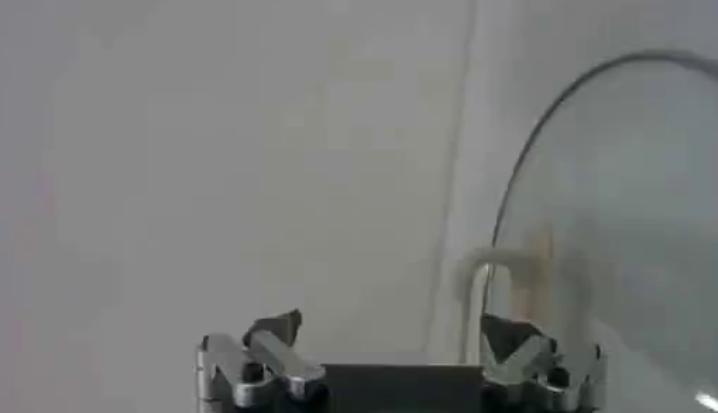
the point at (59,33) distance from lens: 53 cm
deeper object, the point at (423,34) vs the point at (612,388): the point at (423,34)
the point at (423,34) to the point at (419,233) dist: 24 cm
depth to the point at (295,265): 58 cm
